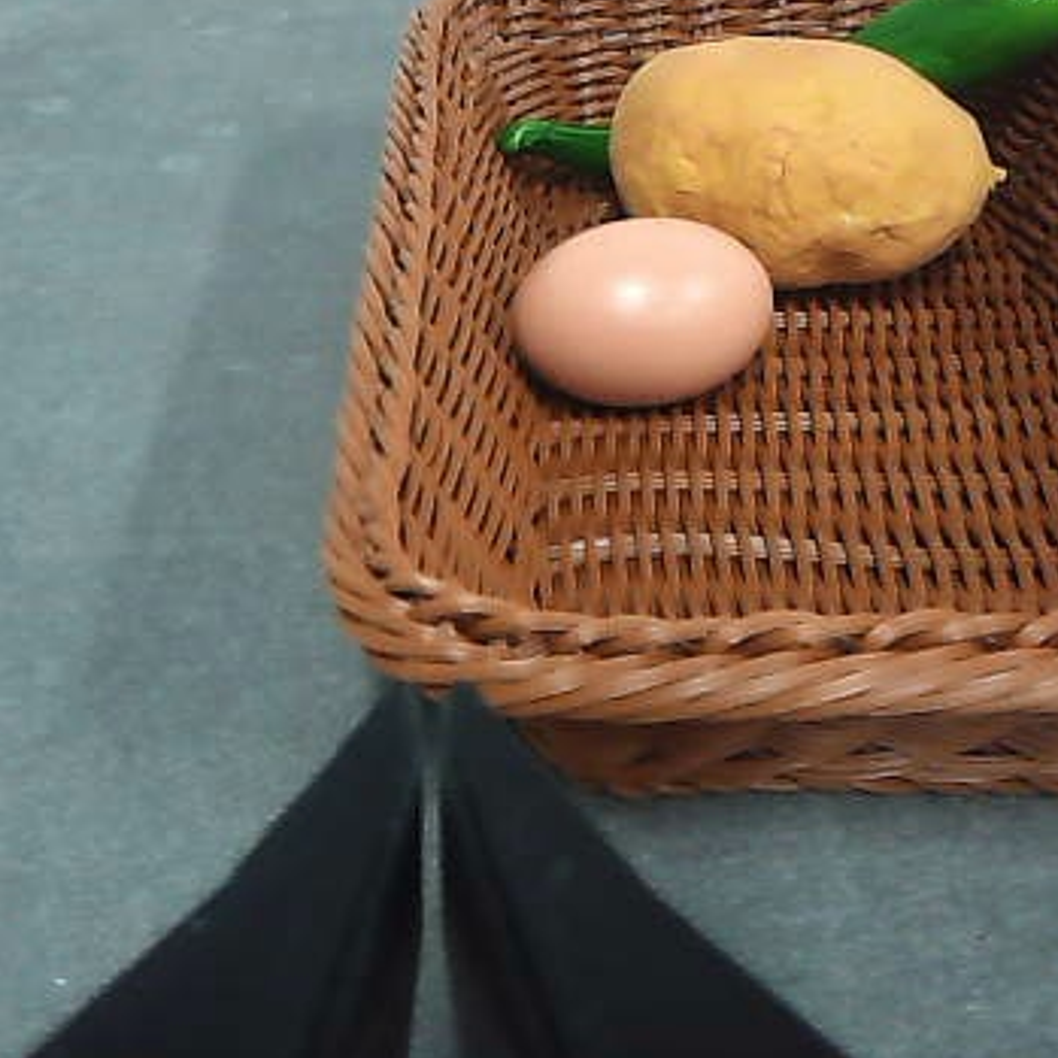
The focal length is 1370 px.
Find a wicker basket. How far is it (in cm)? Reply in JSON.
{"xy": [865, 683], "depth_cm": 19.1}
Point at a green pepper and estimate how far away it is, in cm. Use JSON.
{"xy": [1001, 4], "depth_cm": 36.7}
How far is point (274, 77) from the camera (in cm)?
54.1
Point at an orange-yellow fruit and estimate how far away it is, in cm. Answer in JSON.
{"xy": [801, 162], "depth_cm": 32.6}
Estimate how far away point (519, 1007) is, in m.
0.083
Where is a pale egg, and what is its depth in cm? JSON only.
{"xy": [641, 310], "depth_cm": 30.4}
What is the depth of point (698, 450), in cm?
31.4
